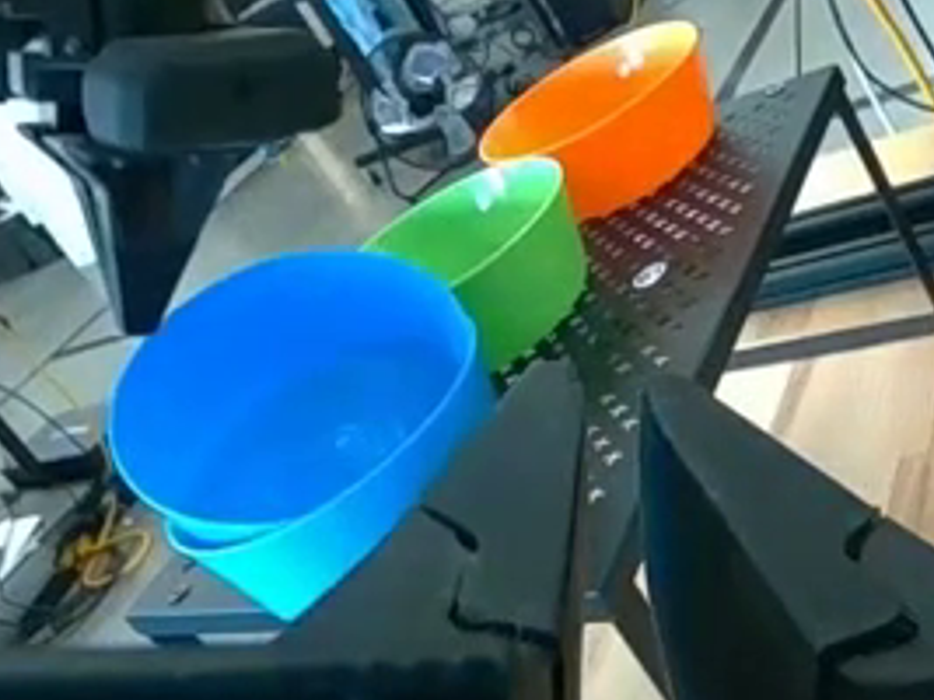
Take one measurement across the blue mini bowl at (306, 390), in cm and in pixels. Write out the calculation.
Real size ~ 11.8 cm
Opposite edges: (178, 535), (418, 270)
Apparent size = sqrt((418 - 178)**2 + (535 - 270)**2) = 358 px
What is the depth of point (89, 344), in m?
4.364
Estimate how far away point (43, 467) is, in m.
3.301
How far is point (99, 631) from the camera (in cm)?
277.1
